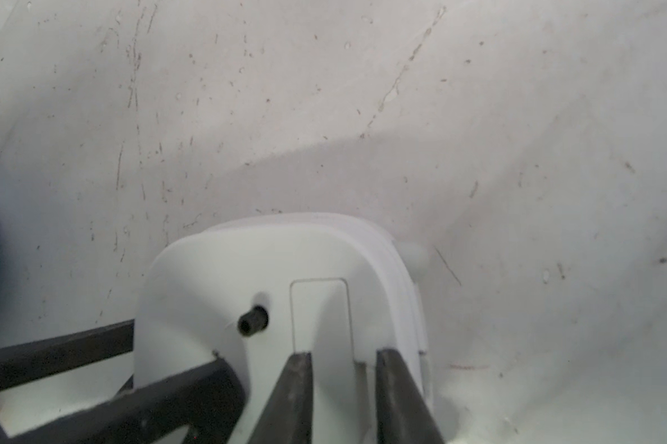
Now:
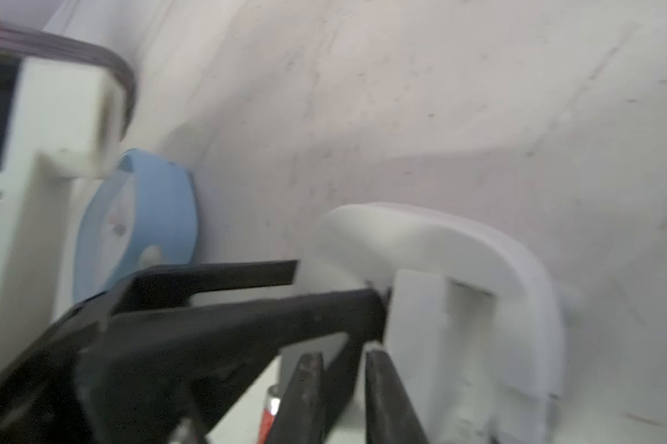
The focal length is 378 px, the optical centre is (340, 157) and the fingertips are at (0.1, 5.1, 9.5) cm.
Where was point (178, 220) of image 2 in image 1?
out of view
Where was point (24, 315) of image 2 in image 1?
out of view
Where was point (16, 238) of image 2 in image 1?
out of view
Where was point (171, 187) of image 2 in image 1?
out of view
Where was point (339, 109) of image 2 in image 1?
[168, 97]
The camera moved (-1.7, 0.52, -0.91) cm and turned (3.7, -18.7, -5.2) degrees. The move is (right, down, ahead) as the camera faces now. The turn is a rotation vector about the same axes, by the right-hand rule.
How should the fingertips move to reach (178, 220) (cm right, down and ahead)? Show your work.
In image 1: out of view, so can't triangulate
Depth ≈ 23.5 cm
Right of the camera ≈ -10.0 cm
Down from the camera ≈ 3.7 cm
Offset = (right, down, depth) - fingertips = (-10.0, 3.7, 23.5) - (0.1, 5.1, 9.5) = (-10.1, -1.4, 14.0) cm
Would closing now pinch that exact spot? no
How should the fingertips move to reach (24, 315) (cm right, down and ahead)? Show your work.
In image 1: out of view, so can't triangulate
Depth ≈ 10.3 cm
Right of the camera ≈ -8.6 cm
Down from the camera ≈ 4.0 cm
Offset = (right, down, depth) - fingertips = (-8.6, 4.0, 10.3) - (0.1, 5.1, 9.5) = (-8.7, -1.1, 0.8) cm
Would closing now pinch that exact spot? no
